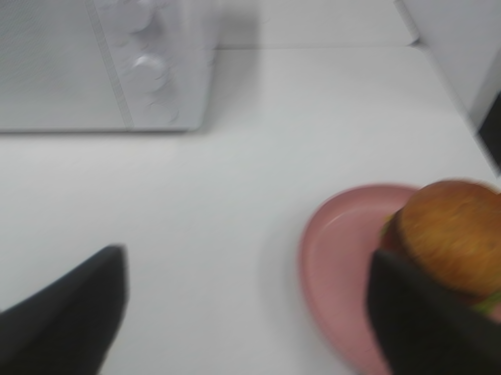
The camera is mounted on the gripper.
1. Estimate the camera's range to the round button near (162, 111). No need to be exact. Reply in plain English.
The round button near (162, 111) sits 497 mm from the camera.
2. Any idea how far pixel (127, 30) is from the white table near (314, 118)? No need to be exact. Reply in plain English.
distance from pixel (127, 30) to the white table near (314, 118) is roughly 259 mm
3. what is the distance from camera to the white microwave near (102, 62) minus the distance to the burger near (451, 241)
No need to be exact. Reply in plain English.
With the burger near (451, 241) set to zero depth, the white microwave near (102, 62) sits at 167 mm.
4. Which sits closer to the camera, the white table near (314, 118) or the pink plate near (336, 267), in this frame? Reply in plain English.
Comparing the white table near (314, 118) with the pink plate near (336, 267), the nearer to the camera is the pink plate.
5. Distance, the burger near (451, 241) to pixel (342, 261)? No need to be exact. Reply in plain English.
The actual distance between the burger near (451, 241) and pixel (342, 261) is close to 110 mm.
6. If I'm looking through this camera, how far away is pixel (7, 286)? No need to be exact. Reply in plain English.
Along the camera's viewing axis, pixel (7, 286) is 389 mm out.
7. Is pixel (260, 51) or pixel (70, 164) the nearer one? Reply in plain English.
From the camera's viewpoint, the closer of pixel (260, 51) and pixel (70, 164) is pixel (70, 164).
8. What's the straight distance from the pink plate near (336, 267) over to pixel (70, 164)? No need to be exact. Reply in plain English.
Going straight from the pink plate near (336, 267) to pixel (70, 164) covers 347 mm.
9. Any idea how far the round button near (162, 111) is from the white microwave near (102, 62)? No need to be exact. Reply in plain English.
The distance separating the round button near (162, 111) and the white microwave near (102, 62) is roughly 88 mm.
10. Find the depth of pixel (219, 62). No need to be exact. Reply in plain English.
In camera coordinates, pixel (219, 62) has a depth of 645 mm.
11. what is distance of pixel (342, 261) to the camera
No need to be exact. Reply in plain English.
The camera depth at pixel (342, 261) is 368 mm.
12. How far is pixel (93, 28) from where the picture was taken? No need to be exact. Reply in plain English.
The depth of pixel (93, 28) is 419 mm.
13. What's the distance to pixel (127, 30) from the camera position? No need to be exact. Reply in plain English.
Pixel (127, 30) sits 419 mm from the camera.
